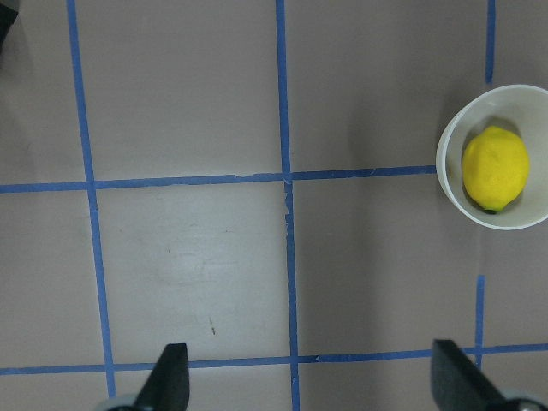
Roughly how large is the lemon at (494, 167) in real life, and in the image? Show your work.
Real size ≈ 7.8 cm
Opposite edges: (472, 139), (518, 196)
Apparent size = √((518 - 472)² + (196 - 139)²) = 73 px
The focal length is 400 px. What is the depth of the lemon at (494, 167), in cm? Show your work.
Depth = focal length × real size / apparent size = 400 × 7.8 / 73 = 42.7 cm
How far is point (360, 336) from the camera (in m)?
0.513
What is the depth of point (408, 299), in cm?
50.6
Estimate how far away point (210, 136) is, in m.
0.475
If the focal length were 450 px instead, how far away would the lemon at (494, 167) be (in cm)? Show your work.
Depth = focal length × real size / apparent size = 450 × 7.8 / 73 = 48.1 cm
